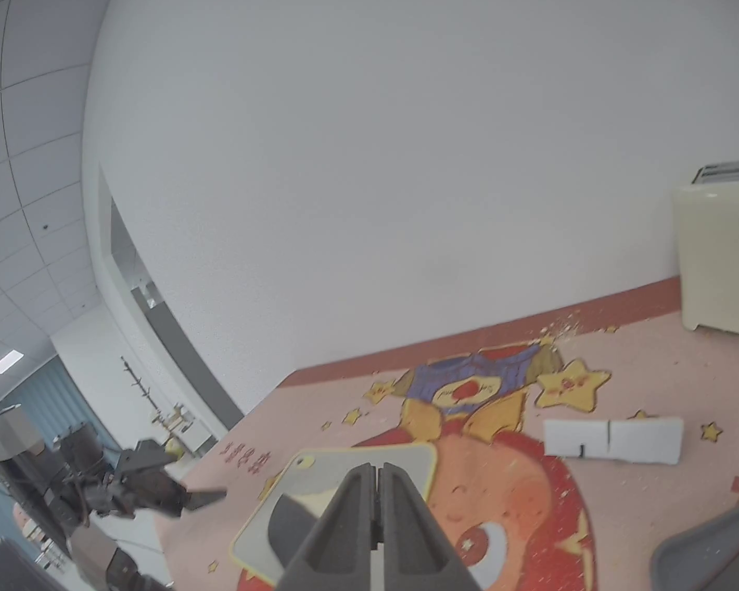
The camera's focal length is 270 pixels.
Which of pixel (451, 395) and pixel (486, 526) is at the greater distance from the camera?
pixel (451, 395)

distance from camera to pixel (585, 226)?
roughly 31.8 centimetres

Checking: how far is pixel (427, 316) from my camera right now?
roughly 52.4 centimetres

